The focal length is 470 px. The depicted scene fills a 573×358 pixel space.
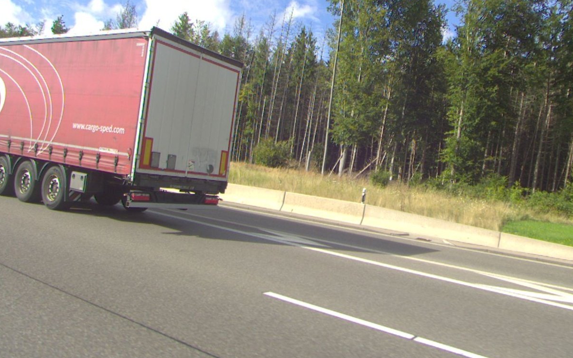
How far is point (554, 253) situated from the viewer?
13747mm

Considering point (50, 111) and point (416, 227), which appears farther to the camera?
point (416, 227)

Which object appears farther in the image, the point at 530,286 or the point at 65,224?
the point at 65,224

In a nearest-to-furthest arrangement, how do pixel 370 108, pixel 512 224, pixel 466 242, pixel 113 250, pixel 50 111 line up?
pixel 113 250 → pixel 50 111 → pixel 466 242 → pixel 512 224 → pixel 370 108

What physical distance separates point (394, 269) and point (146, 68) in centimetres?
615

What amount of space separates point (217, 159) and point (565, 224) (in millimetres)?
22416

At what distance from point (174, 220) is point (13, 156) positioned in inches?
208

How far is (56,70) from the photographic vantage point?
38.7 feet

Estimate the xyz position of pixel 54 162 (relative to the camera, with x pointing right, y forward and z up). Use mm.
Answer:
(-5230, 11494, 362)

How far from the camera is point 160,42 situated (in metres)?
9.50

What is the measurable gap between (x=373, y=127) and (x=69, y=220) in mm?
47376

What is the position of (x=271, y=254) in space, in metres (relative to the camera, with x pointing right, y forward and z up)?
(-0.27, 9.08, -1.38)

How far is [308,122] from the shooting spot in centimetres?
7074

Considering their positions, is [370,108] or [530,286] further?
[370,108]

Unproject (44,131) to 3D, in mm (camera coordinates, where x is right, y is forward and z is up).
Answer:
(-5602, 11863, 1076)

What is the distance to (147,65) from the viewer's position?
31.7ft

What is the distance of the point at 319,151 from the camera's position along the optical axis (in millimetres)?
72124

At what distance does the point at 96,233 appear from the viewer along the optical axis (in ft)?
30.3

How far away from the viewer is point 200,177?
9.73 metres

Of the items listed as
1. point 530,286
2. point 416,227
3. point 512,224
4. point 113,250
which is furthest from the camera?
point 512,224

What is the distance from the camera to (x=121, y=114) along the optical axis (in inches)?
398

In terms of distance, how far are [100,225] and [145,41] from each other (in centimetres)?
372

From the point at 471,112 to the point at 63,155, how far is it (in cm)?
3735
